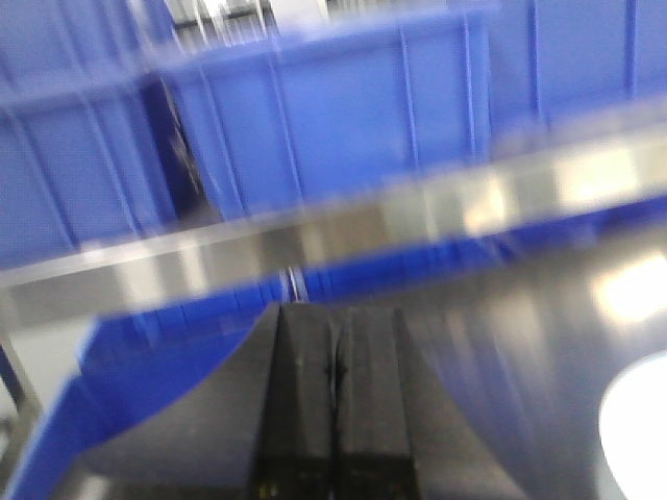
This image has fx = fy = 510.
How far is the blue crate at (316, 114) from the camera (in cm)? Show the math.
Physical size ≈ 31.9 cm
Endpoints: (189, 140), (487, 81)
Size in pixels = √((487 - 189)² + (140 - 81)²) = 304 px
Distance from the camera = focal length × physical size / size in pixels = 510 × 31.9 / 304 = 53.5 cm
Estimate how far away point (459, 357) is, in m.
0.43
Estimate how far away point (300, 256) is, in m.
0.51
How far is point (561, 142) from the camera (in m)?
0.59
